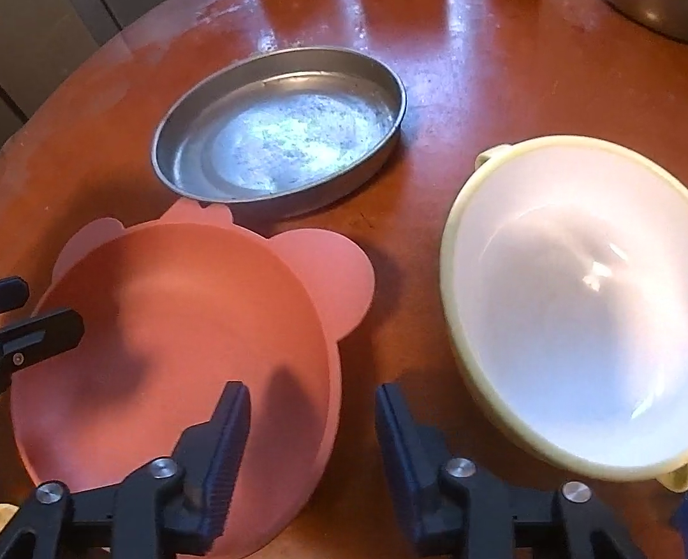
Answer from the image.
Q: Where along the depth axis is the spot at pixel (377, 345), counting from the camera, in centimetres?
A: In camera coordinates, the spot at pixel (377, 345) has a depth of 14.6 centimetres.
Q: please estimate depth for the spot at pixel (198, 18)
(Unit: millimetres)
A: The spot at pixel (198, 18) lies at roughly 347 millimetres from the camera.
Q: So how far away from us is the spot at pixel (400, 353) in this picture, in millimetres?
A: In camera coordinates, the spot at pixel (400, 353) has a depth of 143 millimetres.
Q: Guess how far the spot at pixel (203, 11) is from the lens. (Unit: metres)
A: Along the camera's viewing axis, the spot at pixel (203, 11) is 0.355 metres out.
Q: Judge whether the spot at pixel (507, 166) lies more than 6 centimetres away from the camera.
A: yes
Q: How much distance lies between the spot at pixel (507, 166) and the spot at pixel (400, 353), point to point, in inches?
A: As the crow flies, the spot at pixel (507, 166) to the spot at pixel (400, 353) is 3.0 inches.
